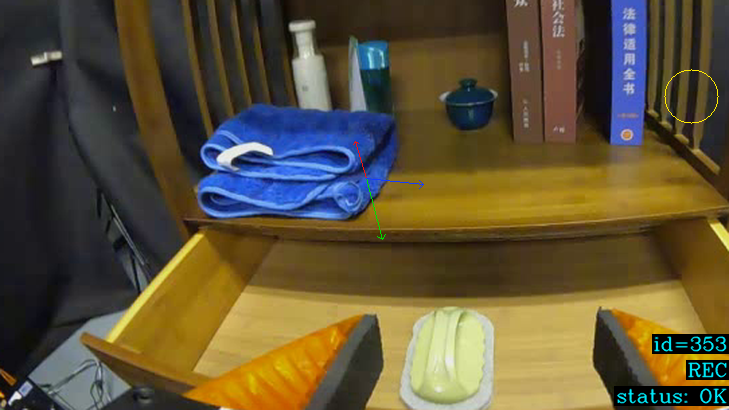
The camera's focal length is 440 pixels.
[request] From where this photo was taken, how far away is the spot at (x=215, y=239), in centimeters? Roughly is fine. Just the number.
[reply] 46
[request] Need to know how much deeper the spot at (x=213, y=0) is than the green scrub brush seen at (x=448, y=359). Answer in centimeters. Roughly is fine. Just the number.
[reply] 12
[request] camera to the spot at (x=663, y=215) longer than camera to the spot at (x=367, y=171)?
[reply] Nope.
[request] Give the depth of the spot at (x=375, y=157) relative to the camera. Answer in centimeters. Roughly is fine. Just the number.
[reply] 46
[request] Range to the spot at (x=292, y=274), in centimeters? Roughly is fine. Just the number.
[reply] 52
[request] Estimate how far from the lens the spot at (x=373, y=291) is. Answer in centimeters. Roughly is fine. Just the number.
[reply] 47
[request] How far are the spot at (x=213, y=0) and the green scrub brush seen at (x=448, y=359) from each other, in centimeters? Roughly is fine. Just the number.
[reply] 48
